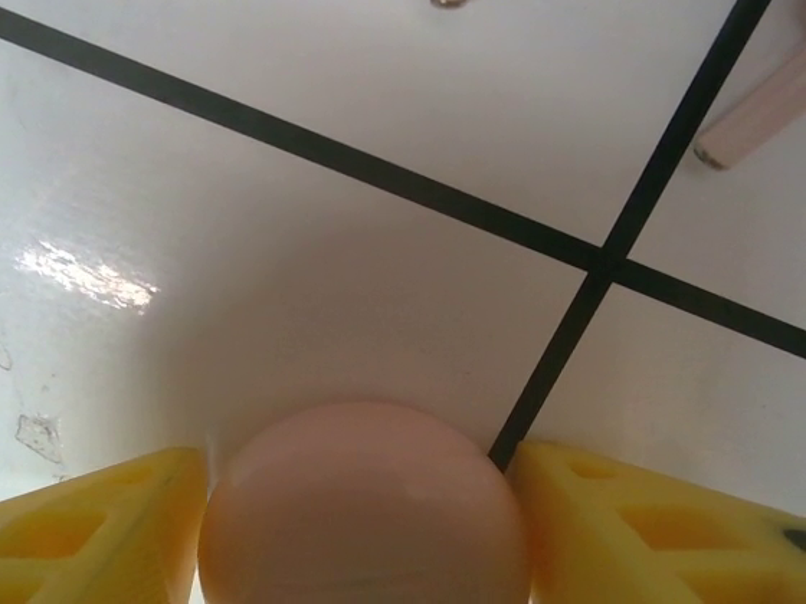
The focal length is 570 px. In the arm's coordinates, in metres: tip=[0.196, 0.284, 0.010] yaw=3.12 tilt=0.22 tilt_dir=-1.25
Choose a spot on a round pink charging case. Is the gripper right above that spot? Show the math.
Round pink charging case: pixel (363, 504)
Going straight down, the gripper lands at: (357, 474)
Gap right in the image ≈ 0.003 m
Gap up in the image ≈ 0.008 m (measured in the arm's xy plane; from this camera angle, the point appears below the landing spot)
Image right, in the arm's axes = (cos(yaw), sin(yaw)) = (cos(3.12), sin(3.12)) = (-1.000, 0.022)
Image up, in the arm's axes = (-sin(yaw), cos(yaw)) = (-0.022, -1.000)
Move = gap right · image right + gap up · image up = 0.003 · (-1.000, 0.022) + 0.008 · (-0.022, -1.000) = (-0.003, -0.008) m
New position = tip + move = (0.196, 0.284) + (-0.003, -0.008) = (0.193, 0.276) m
Distance to move = √((-0.003)² + (-0.008)²) = 0.009 m
Lined up (within 0.02 m)? 0.009 < 0.02, so yes
